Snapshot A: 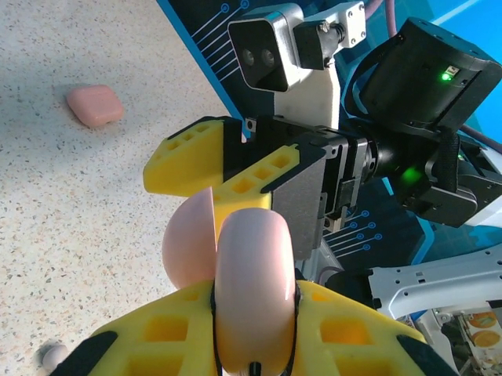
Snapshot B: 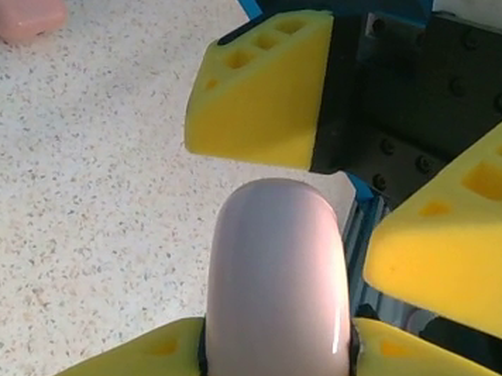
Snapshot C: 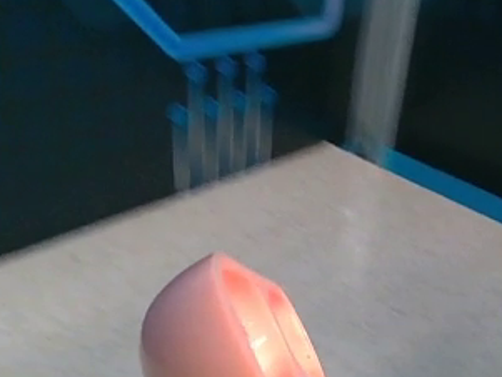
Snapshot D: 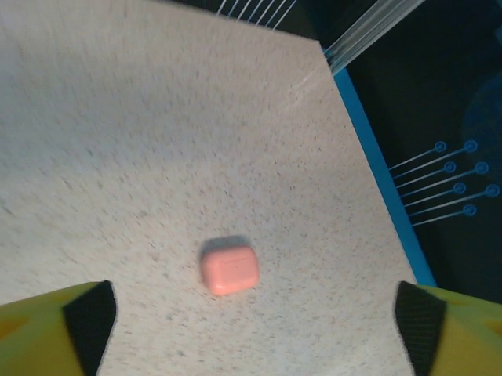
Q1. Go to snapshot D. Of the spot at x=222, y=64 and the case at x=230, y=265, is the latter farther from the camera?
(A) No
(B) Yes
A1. A

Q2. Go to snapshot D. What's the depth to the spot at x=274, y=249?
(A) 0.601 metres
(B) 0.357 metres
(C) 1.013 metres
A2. B

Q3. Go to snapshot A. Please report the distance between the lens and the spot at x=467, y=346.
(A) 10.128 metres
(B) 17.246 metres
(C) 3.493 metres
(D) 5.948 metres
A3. C

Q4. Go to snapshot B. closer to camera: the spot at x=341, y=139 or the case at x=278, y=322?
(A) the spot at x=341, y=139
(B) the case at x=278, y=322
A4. B

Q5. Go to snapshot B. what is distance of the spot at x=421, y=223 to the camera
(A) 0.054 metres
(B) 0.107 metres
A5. B

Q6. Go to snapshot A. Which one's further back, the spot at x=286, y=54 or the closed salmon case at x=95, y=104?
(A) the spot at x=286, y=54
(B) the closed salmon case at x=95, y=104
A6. B

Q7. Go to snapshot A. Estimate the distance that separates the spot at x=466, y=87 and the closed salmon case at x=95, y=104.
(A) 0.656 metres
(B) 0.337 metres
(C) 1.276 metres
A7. B

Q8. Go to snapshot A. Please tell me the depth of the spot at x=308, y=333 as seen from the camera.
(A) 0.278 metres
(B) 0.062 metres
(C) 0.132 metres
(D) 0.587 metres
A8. B

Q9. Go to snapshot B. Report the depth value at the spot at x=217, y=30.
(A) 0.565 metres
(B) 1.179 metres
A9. A

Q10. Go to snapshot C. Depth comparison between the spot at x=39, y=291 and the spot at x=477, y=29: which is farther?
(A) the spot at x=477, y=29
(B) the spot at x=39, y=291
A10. A

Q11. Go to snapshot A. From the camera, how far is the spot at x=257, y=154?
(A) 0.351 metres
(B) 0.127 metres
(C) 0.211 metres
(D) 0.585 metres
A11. C

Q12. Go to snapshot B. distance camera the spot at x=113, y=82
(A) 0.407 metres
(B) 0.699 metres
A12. A

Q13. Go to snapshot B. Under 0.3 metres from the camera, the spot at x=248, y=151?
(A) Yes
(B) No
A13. A

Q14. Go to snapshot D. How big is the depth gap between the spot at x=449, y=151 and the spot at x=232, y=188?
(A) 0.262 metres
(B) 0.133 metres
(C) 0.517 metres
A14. B

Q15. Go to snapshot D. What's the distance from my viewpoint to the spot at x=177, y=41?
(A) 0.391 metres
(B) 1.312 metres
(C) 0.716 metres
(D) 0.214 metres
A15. A

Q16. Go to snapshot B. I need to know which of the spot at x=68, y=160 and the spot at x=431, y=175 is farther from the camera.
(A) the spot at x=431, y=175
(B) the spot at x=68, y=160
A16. B

